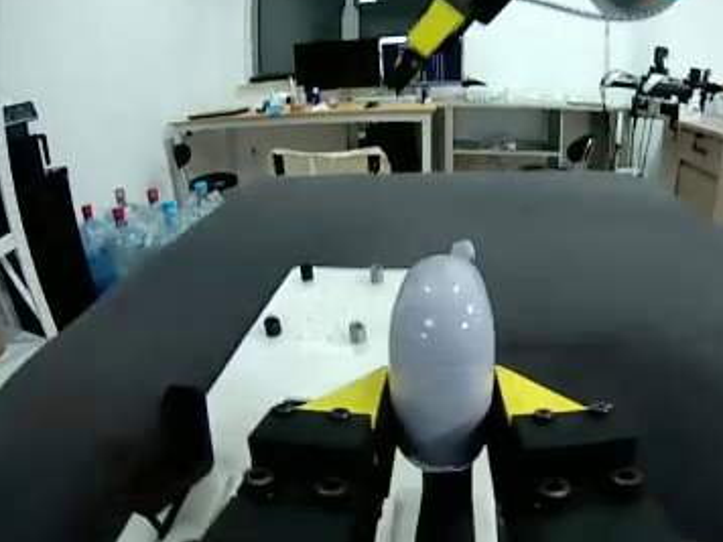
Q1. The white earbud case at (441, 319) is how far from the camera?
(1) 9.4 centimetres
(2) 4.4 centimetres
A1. 1

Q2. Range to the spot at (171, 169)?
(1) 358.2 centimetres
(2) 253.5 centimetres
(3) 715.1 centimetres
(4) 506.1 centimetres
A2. 2

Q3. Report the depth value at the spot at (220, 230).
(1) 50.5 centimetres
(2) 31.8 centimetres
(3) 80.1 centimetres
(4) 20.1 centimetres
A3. 1

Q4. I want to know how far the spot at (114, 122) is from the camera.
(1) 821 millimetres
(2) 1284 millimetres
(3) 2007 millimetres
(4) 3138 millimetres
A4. 3

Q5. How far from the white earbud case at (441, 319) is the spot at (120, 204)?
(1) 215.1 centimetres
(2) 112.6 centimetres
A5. 1

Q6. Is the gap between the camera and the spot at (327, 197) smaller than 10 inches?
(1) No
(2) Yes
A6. 1

